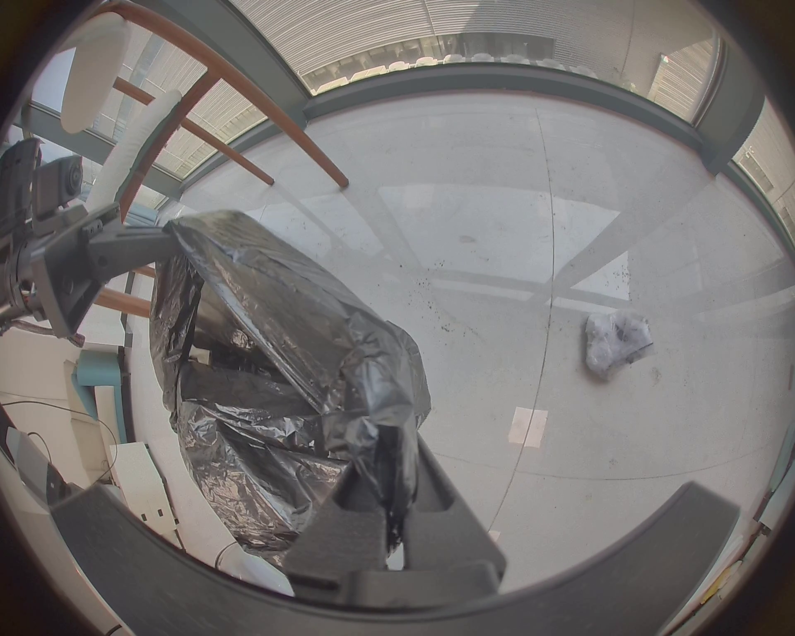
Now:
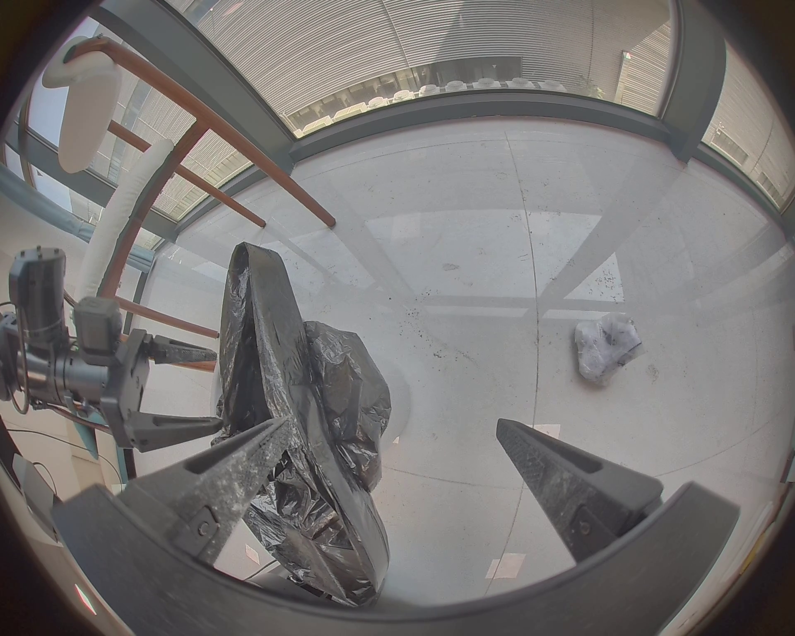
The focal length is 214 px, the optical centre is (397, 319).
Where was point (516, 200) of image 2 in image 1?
[541, 179]
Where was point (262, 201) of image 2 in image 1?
[271, 159]
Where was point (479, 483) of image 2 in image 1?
[473, 461]
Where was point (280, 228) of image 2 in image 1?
[289, 187]
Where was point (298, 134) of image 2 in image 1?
[313, 92]
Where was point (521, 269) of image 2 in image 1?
[540, 250]
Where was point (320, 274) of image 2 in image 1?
[328, 236]
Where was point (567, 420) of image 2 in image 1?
[566, 409]
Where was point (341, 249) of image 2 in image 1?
[353, 212]
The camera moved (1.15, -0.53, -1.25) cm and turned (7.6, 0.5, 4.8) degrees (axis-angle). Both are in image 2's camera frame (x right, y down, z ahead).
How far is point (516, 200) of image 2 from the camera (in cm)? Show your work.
In image 1: (541, 179)
Lens distortion: too large to triangulate
Depth by eye ≈ 40.2 cm
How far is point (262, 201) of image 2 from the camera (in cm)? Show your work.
In image 1: (271, 159)
Lens distortion: too large to triangulate
Depth by eye ≈ 72.2 cm
